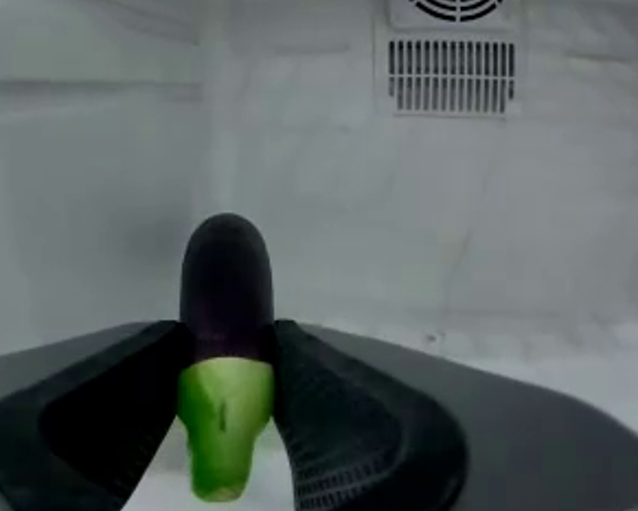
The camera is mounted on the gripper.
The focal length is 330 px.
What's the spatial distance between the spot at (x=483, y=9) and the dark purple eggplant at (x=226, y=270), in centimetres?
22.1 cm

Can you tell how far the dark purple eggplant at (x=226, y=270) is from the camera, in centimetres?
11.3 cm

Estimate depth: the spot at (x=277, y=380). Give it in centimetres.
10.8 cm

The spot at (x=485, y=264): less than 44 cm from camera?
Yes

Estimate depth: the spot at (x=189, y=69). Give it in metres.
0.174 m

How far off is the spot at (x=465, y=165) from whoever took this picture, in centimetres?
22.5 cm

